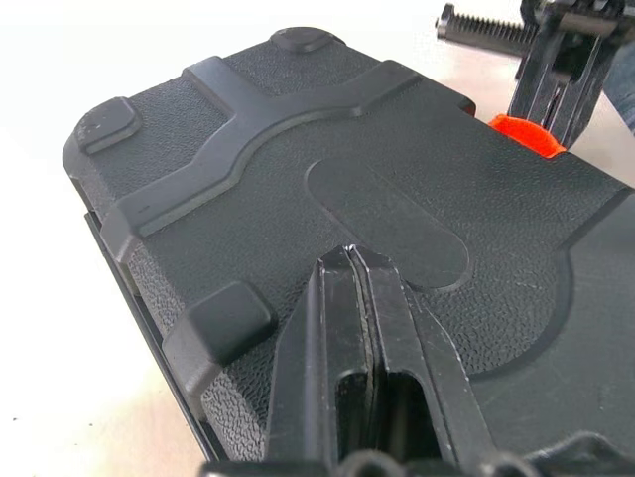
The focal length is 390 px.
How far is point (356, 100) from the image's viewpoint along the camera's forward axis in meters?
0.16

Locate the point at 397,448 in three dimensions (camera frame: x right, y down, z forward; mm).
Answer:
(12, 33, 61)

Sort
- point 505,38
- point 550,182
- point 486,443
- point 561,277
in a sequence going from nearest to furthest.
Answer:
point 486,443, point 561,277, point 550,182, point 505,38

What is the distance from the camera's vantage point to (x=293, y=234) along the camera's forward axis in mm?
115

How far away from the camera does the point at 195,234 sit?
117mm

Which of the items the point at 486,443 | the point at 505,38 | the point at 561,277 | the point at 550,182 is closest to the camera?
the point at 486,443

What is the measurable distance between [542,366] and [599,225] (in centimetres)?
5.4

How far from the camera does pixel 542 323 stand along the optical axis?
0.327 ft

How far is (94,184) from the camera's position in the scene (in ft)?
0.47

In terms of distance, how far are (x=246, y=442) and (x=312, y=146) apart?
96mm

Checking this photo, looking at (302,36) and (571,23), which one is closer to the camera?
(571,23)

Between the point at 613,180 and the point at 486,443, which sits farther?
the point at 613,180

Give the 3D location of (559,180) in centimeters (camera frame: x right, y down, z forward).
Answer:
(8.4, -2.1, 13.5)

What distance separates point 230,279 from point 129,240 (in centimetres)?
3.9

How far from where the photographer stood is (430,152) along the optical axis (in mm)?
140

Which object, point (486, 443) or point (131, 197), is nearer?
point (486, 443)

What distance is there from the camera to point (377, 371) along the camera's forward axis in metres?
0.06

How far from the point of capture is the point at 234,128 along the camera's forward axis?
0.14m

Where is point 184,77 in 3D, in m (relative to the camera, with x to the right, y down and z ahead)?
(-0.058, -0.071, 0.170)

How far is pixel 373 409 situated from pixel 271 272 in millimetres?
54

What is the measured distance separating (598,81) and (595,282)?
8.7 centimetres

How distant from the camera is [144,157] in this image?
14.0 cm
